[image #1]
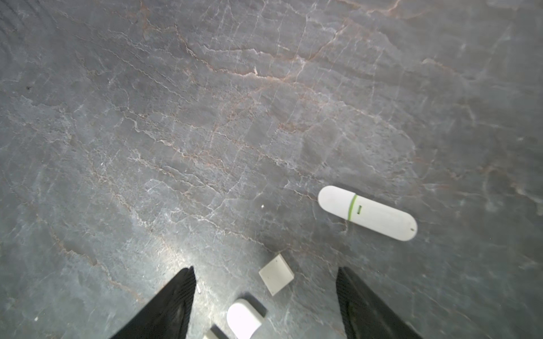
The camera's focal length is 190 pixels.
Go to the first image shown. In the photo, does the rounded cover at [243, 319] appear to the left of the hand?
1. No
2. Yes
2.
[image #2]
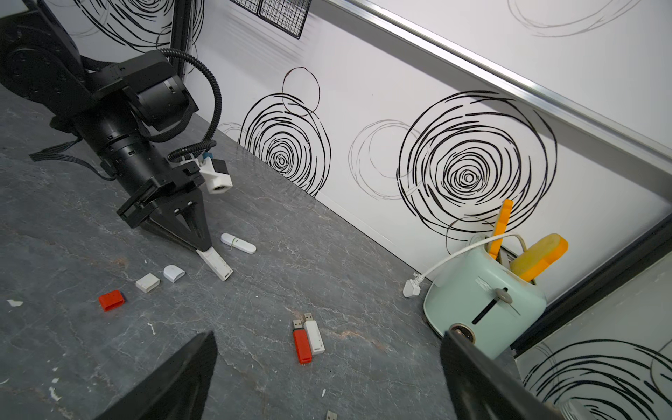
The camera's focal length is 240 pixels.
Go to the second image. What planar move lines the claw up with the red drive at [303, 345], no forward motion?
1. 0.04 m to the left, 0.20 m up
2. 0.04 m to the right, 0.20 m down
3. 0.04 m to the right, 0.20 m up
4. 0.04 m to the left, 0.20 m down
4.
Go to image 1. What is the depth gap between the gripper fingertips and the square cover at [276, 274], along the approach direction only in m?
0.02 m
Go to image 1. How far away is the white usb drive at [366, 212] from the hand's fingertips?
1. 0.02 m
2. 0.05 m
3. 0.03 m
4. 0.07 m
4.
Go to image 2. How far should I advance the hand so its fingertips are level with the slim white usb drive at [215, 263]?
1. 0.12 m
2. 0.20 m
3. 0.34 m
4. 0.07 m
2.
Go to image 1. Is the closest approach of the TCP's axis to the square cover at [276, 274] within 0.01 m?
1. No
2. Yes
1.
